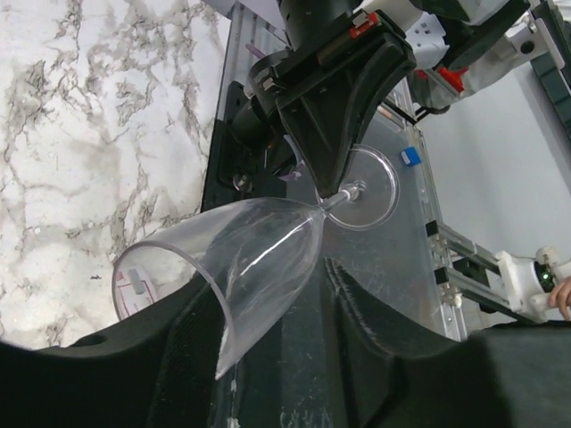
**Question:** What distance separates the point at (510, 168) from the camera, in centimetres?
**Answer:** Roughly 228.8 cm

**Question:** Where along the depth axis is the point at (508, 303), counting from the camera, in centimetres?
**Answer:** Roughly 87.7 cm

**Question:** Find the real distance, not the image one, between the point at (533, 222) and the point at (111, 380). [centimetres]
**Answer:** Roughly 247.9 cm

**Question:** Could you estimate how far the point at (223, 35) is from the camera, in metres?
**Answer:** Roughly 0.658 m

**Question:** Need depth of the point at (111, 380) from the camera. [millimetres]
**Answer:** Roughly 50 mm

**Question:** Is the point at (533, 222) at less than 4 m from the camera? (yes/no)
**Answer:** Yes

